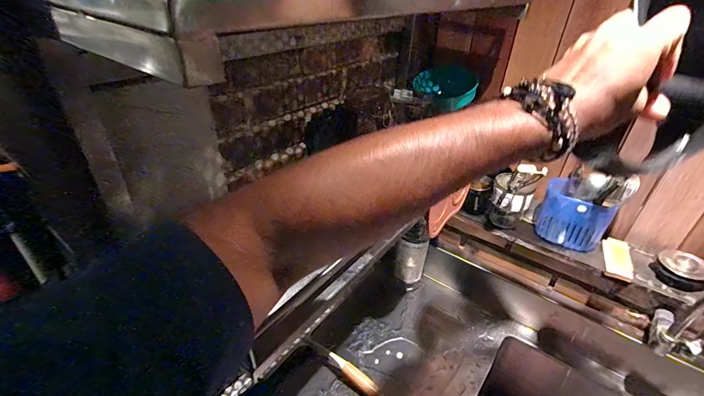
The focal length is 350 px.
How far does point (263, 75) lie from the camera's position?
53.5cm

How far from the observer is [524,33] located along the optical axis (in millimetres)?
732

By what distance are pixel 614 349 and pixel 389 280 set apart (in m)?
0.52

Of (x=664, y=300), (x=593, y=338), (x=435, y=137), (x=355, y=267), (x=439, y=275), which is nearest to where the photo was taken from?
(x=435, y=137)

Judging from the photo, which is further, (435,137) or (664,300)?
(664,300)

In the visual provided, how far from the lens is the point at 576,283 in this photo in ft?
2.53

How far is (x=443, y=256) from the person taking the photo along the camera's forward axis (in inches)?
37.89

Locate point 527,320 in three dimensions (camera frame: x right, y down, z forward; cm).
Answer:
(44.1, 30.6, 85.9)

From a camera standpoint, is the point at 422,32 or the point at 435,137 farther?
the point at 422,32

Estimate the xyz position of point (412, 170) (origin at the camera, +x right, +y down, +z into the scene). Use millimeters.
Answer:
(41, -19, 237)

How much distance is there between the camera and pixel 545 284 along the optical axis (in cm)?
82.1

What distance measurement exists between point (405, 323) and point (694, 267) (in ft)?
1.95

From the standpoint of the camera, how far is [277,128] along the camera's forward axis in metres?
0.61

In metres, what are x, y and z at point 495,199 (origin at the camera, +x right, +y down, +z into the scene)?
(0.327, 0.003, 0.783)

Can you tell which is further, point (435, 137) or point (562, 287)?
point (562, 287)

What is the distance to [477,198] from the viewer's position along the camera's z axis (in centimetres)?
83.0

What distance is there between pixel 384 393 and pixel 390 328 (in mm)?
156

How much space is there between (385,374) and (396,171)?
2.173ft

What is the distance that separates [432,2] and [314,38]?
246 mm

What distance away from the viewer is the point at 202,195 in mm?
543

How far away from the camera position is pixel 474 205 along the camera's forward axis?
83.6 cm

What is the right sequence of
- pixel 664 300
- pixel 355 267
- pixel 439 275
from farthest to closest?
1. pixel 439 275
2. pixel 664 300
3. pixel 355 267

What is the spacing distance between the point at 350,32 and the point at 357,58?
0.07 metres
